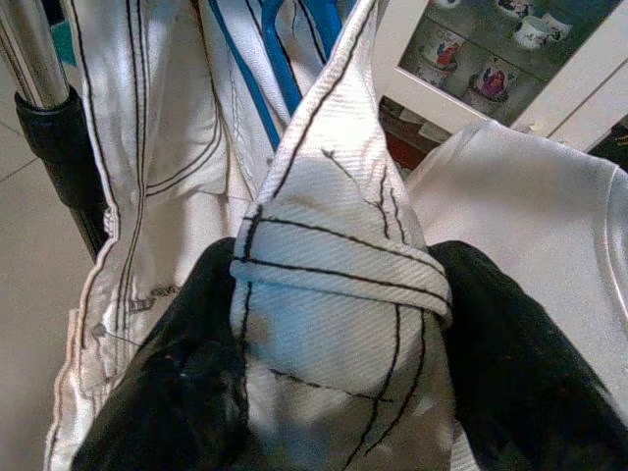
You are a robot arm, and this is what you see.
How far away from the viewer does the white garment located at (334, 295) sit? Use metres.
0.060 m.

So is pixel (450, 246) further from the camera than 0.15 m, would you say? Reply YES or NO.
NO.

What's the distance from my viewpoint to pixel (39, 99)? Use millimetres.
175 mm.

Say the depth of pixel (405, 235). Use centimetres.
7.1 cm.

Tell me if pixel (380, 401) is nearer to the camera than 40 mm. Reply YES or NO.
NO.

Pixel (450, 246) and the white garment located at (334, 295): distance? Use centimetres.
3.3 cm.

